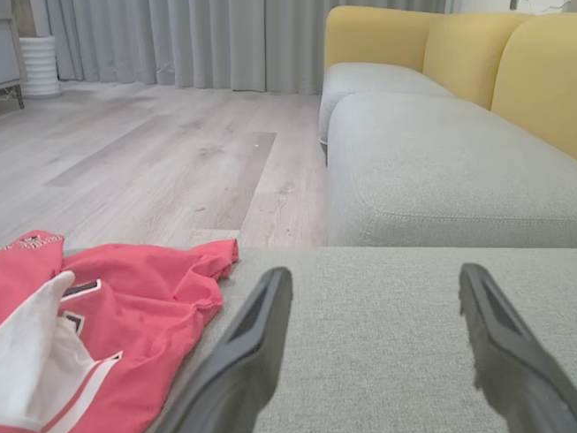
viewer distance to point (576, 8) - 1.54 meters
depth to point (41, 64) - 3.10 meters
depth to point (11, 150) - 2.06 meters
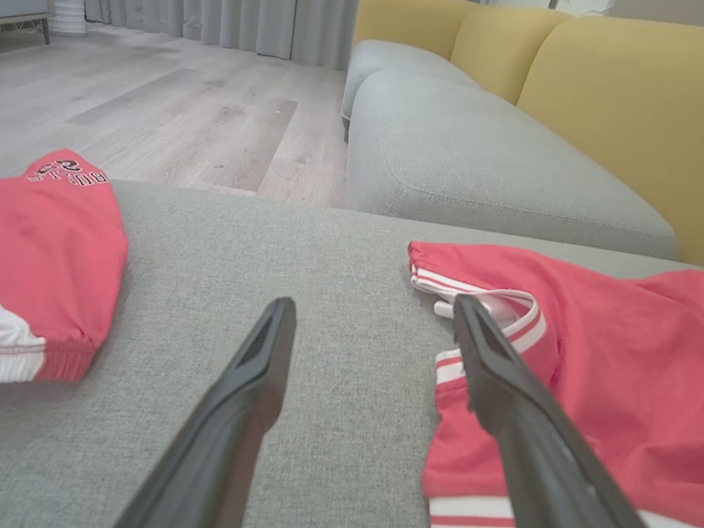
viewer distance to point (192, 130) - 1.61 meters
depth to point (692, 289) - 0.33 meters
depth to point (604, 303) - 0.28 meters
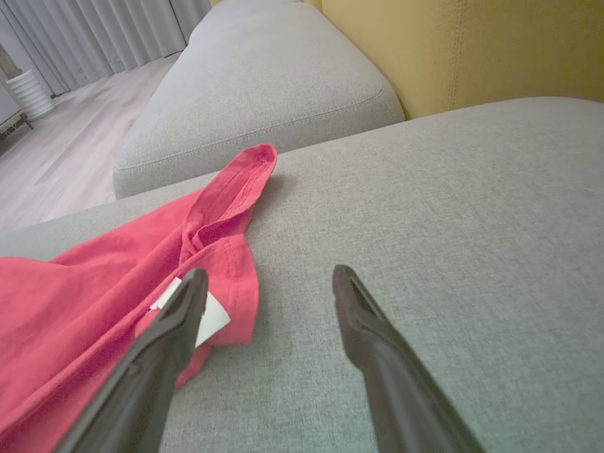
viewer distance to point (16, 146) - 2.18 meters
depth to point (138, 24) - 3.07 meters
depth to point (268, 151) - 0.31 meters
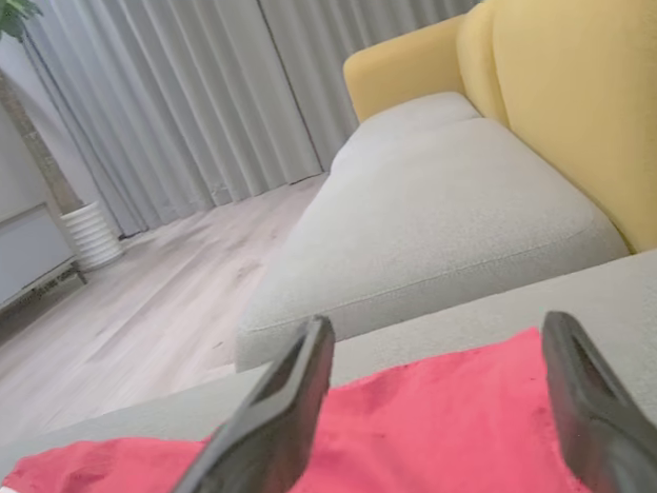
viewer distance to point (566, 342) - 0.09 meters
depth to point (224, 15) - 3.79 meters
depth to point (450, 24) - 2.76 meters
